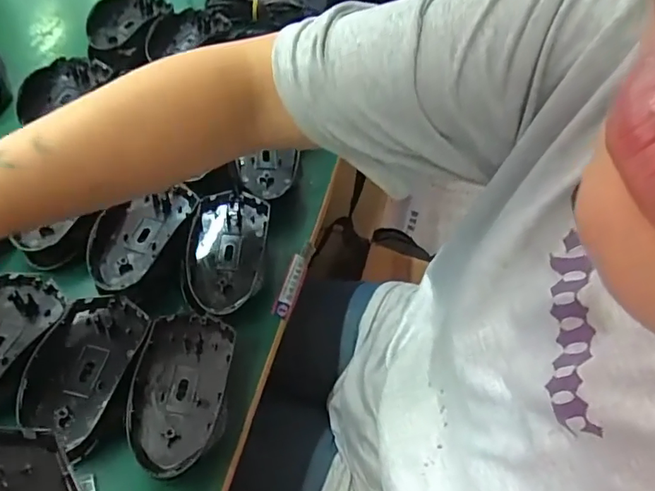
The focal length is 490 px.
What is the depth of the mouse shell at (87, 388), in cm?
33.7
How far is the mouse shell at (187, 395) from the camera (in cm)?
33.3
